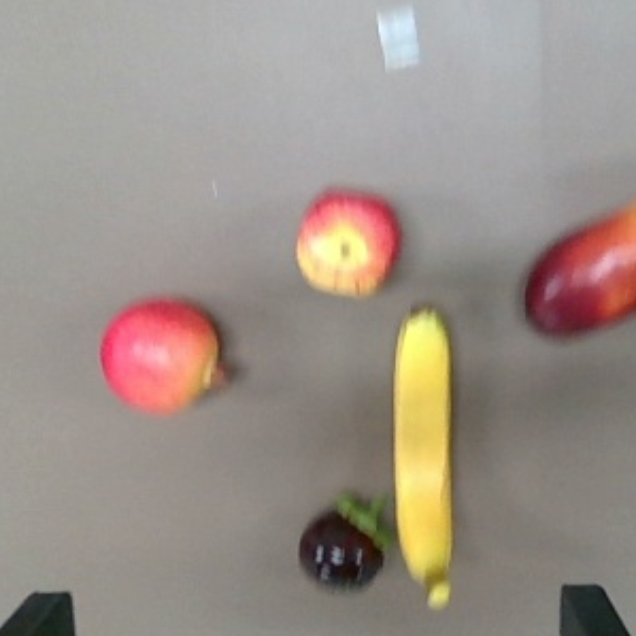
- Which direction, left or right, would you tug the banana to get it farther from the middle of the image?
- Right.
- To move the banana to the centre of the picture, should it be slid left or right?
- Left.
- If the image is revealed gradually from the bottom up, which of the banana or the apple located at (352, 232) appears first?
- The banana.
